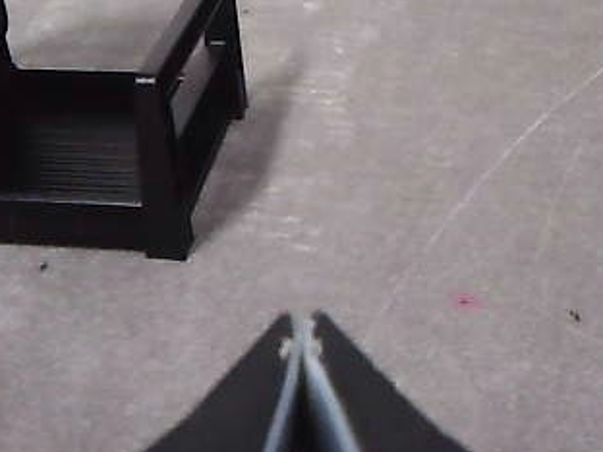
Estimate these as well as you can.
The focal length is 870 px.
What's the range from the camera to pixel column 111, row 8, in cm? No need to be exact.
roughly 53 cm
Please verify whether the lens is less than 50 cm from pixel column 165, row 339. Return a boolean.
true
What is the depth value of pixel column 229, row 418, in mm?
roughly 96 mm
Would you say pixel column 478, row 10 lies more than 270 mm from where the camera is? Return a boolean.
true
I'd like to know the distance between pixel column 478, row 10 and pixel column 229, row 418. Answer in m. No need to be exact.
roughly 0.44 m
